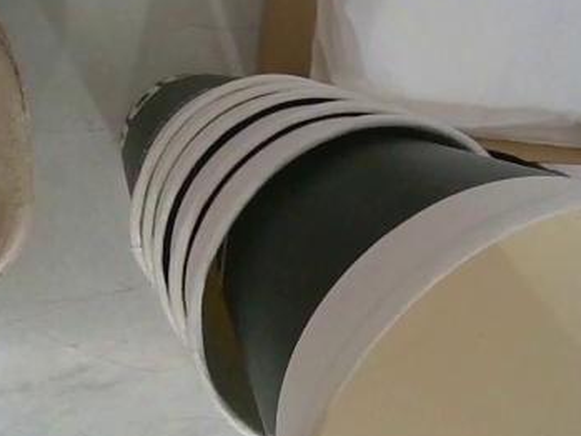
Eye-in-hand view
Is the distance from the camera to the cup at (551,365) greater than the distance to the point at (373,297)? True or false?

True.

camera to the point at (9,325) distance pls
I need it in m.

Looks like 0.304m.

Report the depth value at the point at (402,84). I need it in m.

I'd estimate 0.302m.

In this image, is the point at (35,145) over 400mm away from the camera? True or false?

False.

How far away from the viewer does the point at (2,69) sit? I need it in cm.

I'd say 19.5cm.

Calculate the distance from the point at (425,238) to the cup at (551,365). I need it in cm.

Close to 6.8cm.

